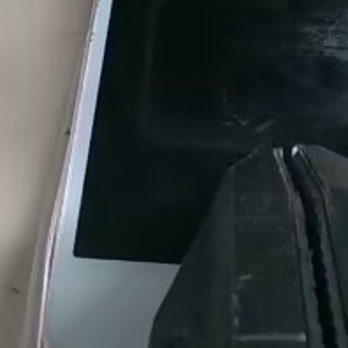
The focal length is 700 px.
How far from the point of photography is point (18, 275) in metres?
0.115

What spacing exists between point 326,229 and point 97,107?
54mm

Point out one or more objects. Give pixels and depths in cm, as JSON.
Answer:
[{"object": "white smartphone", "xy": [248, 34], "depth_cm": 11.8}]

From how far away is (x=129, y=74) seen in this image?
115 mm

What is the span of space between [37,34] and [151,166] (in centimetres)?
4.5

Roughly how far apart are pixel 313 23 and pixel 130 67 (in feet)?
0.107

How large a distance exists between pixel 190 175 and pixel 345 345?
0.051 metres

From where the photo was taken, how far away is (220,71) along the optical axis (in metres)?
0.115

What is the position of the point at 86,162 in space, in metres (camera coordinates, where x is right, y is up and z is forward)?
(-0.013, 0.002, 0.110)

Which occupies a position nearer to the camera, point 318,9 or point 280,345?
point 280,345

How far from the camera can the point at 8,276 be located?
0.115m

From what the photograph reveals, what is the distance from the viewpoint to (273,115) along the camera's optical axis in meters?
0.111

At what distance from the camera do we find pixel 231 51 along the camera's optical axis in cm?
11.6

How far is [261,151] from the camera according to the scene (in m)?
0.092

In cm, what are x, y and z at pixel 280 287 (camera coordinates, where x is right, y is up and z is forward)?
(1.0, -1.1, 6.5)

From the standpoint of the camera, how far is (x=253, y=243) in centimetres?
6.9

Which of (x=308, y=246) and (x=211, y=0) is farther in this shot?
(x=211, y=0)
